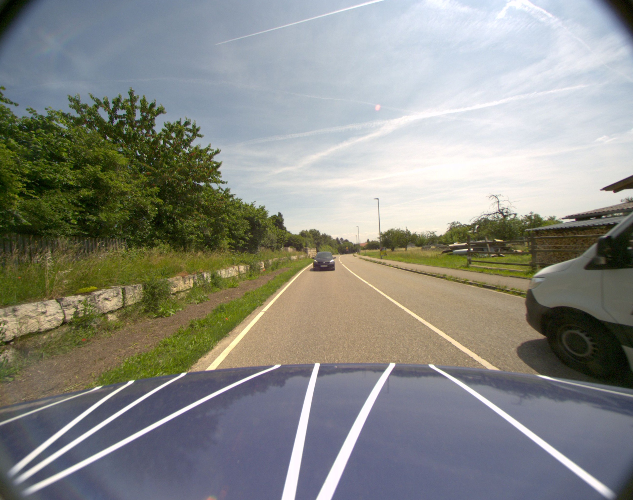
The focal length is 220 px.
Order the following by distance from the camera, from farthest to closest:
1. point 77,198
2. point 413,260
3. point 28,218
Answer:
point 413,260, point 77,198, point 28,218

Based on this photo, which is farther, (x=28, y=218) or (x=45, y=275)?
(x=28, y=218)

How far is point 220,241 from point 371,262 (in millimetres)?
18260

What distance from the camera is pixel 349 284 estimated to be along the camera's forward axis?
1088 centimetres

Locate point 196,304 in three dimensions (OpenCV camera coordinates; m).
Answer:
(-4.10, 1.77, 7.53)

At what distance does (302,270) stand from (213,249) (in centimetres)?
745

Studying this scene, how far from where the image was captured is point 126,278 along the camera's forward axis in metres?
6.30

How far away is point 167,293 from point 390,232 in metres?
69.9

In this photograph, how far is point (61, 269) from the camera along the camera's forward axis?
4.77 m

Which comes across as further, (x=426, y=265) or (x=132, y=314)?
(x=426, y=265)

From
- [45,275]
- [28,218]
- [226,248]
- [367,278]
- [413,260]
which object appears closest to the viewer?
[45,275]

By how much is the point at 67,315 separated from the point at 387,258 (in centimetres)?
2890

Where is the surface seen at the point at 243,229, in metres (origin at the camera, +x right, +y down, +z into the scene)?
(-5.90, -1.80, 17.74)

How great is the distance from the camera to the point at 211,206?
46.6 ft

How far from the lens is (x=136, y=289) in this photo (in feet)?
19.9

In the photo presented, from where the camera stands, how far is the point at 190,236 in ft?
36.7

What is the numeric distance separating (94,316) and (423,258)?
22.7 meters

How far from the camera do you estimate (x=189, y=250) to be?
35.2 feet

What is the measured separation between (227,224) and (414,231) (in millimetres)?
52002

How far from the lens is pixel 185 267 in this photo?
9.07 metres

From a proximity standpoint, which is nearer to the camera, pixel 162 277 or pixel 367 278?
pixel 162 277

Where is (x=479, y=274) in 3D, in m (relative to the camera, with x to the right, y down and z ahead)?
(7.69, 1.06, 10.59)

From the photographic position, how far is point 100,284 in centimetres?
550
